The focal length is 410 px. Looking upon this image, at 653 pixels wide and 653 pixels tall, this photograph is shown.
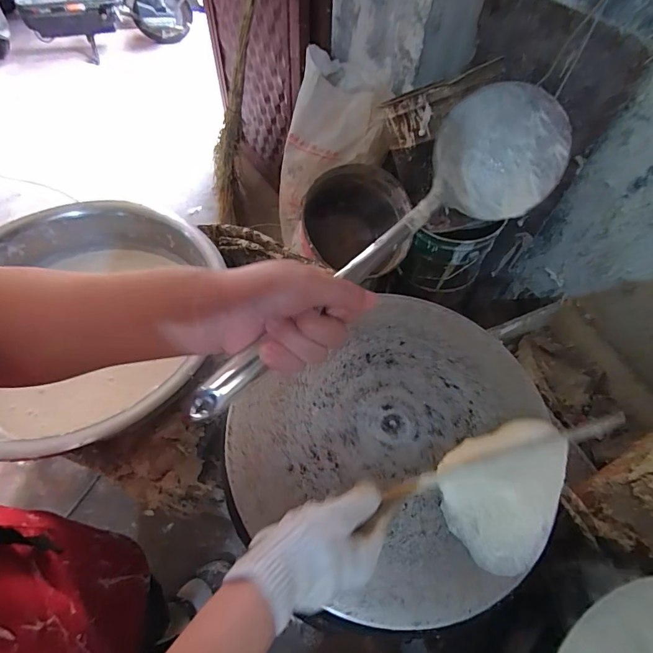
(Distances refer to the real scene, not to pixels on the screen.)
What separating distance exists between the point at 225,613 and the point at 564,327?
141.1cm

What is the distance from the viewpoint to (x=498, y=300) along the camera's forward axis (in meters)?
1.65

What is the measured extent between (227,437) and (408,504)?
0.704ft

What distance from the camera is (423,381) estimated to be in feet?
1.69

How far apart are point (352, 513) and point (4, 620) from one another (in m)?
0.29

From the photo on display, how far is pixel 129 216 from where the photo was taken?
2.730 ft

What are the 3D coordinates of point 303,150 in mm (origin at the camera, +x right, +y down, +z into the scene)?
(-74, -572, 1346)

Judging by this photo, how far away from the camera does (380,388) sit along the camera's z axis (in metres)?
0.51

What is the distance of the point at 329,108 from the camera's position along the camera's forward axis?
1.29 metres

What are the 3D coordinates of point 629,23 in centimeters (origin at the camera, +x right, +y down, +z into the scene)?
(62.5, -62.4, 85.3)

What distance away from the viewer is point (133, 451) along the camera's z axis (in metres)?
0.71

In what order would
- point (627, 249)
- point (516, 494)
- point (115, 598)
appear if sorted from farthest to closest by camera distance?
1. point (627, 249)
2. point (115, 598)
3. point (516, 494)

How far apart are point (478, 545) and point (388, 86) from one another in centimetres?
121.4

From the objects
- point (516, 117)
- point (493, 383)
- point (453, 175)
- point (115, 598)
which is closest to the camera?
point (516, 117)

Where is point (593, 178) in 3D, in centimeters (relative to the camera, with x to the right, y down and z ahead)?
(68.9, -38.3, 107.0)

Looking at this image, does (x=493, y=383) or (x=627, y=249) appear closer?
(x=493, y=383)

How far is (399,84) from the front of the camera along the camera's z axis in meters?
1.18

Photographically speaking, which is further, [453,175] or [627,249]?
[627,249]

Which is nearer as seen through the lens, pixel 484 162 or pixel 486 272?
pixel 484 162

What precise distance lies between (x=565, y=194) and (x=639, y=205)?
0.593ft

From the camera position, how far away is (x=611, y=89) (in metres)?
0.95

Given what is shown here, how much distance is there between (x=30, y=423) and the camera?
27.24 inches

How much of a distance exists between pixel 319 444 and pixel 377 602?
16.2cm
